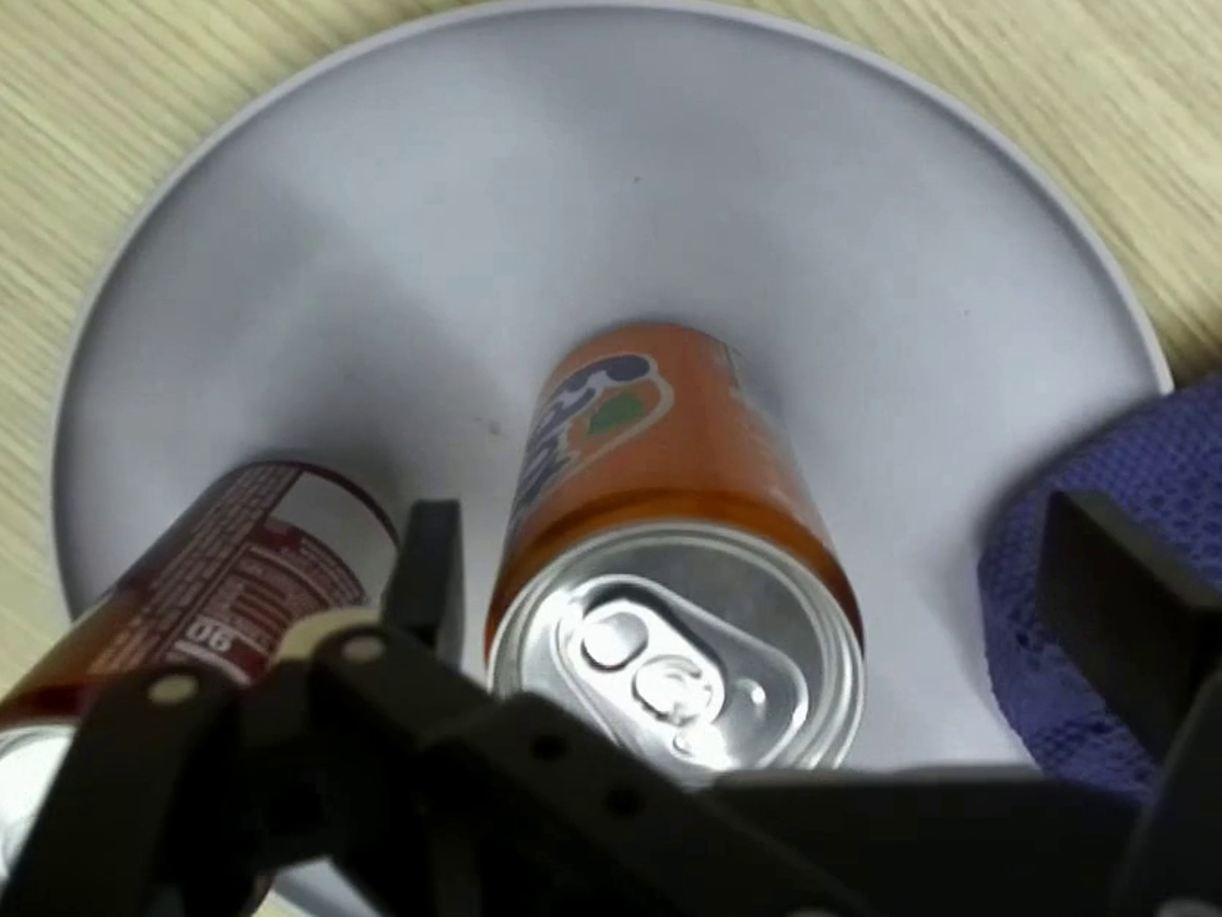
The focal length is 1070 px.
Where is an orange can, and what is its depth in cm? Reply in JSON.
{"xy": [675, 614], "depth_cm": 15.1}
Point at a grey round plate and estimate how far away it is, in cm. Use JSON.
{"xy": [576, 161], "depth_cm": 23.0}
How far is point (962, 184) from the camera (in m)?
0.219
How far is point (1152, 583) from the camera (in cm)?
12.8
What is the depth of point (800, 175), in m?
0.227
